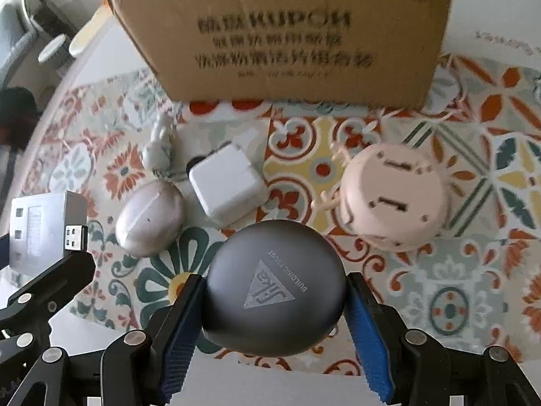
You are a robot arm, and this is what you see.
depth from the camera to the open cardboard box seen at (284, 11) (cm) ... 15
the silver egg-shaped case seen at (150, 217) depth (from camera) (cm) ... 20
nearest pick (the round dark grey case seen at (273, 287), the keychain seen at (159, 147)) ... round dark grey case
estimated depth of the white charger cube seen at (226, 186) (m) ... 0.19
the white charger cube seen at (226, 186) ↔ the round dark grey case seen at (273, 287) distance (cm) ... 11
